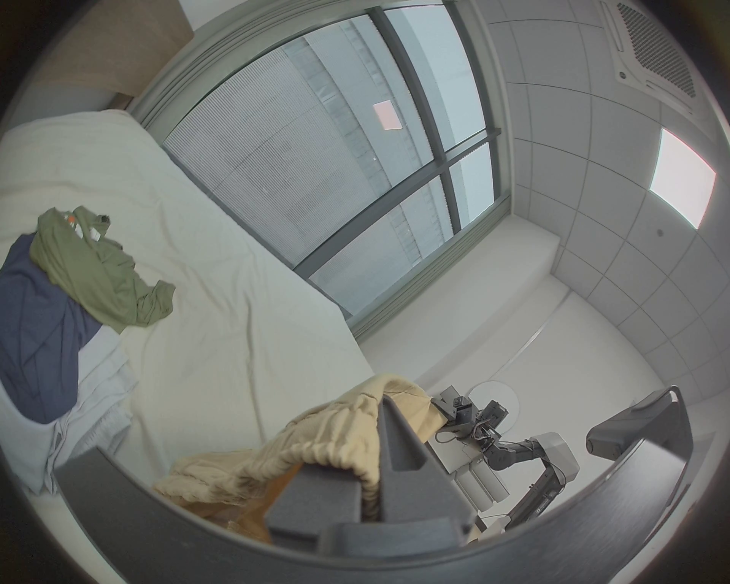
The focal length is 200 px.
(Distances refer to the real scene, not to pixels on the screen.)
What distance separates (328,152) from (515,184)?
2.264 meters

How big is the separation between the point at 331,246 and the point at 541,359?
9.297 feet

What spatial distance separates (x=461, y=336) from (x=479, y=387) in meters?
0.905

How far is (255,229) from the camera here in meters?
1.283

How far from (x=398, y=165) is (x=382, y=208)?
419 millimetres

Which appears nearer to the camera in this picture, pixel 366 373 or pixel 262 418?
pixel 262 418

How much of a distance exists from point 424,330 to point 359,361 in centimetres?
111.2

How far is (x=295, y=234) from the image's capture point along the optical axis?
1.470 meters

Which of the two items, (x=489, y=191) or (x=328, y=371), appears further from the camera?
(x=489, y=191)

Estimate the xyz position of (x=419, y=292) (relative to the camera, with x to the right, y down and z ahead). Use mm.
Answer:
(633, -2, 2267)

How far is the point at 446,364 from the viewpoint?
6.818 feet

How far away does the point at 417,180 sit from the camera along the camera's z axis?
5.125 feet

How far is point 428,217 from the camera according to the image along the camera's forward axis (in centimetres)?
193.6

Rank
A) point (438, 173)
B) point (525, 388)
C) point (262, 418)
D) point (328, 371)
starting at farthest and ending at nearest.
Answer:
point (525, 388), point (438, 173), point (328, 371), point (262, 418)

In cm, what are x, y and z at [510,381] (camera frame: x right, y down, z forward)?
(181.9, 111.1, 198.7)

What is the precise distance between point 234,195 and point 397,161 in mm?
1294

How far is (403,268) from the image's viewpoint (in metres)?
2.181

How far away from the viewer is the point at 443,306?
2116 mm

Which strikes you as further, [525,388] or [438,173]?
[525,388]

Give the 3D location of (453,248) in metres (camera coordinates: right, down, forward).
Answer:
(0.997, -0.503, 2.100)

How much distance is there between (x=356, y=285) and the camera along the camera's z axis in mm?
2004

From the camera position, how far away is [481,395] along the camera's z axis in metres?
2.070

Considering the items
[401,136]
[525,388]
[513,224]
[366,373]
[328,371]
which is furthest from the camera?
[513,224]
